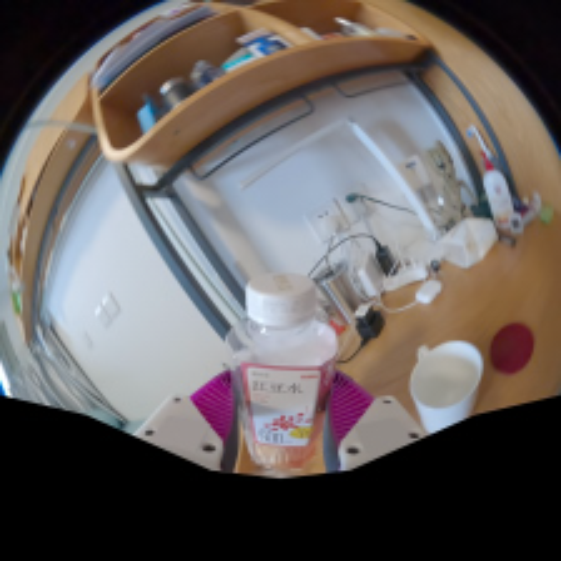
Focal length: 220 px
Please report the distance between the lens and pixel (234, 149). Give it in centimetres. Around 47.8 centimeters.
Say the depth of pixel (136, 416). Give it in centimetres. Around 84.9 centimeters.
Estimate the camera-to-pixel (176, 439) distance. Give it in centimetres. Around 6.2 centimeters.
